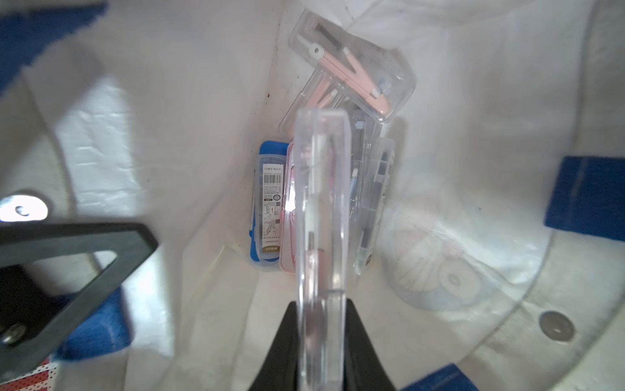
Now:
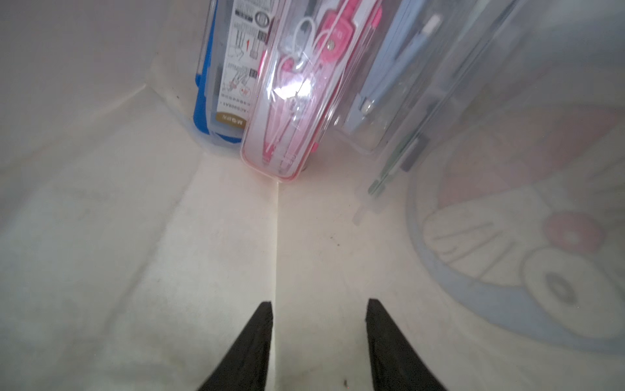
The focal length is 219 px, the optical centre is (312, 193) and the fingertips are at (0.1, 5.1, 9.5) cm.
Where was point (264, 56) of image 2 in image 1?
[282, 211]
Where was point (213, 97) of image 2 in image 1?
[259, 240]
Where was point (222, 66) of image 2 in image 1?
[262, 224]
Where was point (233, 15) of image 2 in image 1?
[263, 201]
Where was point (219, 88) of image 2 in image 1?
[262, 235]
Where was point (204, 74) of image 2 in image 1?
[253, 229]
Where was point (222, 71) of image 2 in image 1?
[262, 226]
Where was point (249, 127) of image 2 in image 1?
[281, 249]
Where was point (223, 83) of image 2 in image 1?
[263, 232]
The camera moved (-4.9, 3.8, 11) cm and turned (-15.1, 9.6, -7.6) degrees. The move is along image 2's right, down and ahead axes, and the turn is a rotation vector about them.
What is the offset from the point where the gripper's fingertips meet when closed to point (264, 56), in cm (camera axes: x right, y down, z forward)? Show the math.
Same point in image 1: (282, 211)
Lens distortion: small, but non-square pixels can throw off triangulation
Depth by eye ~ 13.8 cm
Right of the camera ~ -3.0 cm
Down from the camera ~ -8.0 cm
Offset = (right, down, depth) - fingertips = (-3.0, -8.0, 13.8) - (0.1, 5.1, 9.5) = (-3.1, -13.1, 4.3) cm
Between the fingers? no
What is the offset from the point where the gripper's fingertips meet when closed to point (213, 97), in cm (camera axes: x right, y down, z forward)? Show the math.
Same point in image 1: (259, 240)
Lens distortion: small, but non-square pixels can throw off triangulation
Depth by eye ~ 15.9 cm
Right of the camera ~ -7.2 cm
Down from the camera ~ -6.5 cm
Offset = (right, down, depth) - fingertips = (-7.2, -6.5, 15.9) - (0.1, 5.1, 9.5) = (-7.3, -11.6, 6.4) cm
Between the fingers? no
